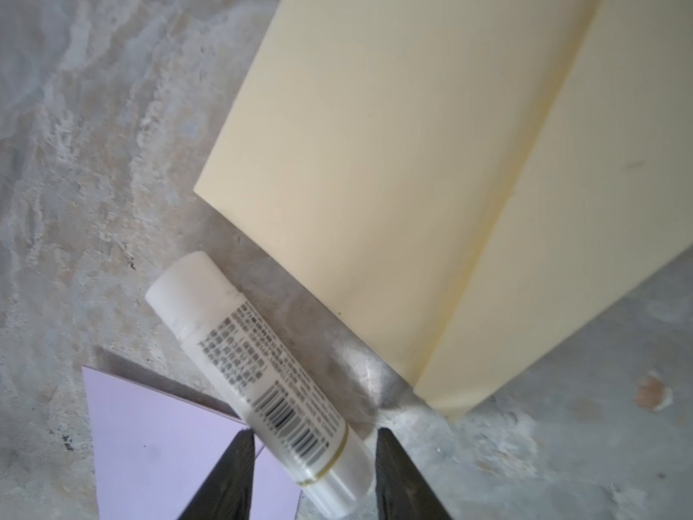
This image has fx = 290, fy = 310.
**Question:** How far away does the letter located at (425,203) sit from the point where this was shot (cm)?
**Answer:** About 8.4cm from the camera.

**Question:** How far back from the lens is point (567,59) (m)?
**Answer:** 0.073m, roughly.

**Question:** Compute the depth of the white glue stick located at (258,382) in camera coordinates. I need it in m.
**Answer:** I'd estimate 0.083m.

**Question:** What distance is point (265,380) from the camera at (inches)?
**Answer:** That's 3.3in.

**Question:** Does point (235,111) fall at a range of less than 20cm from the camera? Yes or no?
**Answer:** Yes

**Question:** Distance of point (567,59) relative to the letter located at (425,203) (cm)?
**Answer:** That's roughly 3.8cm.

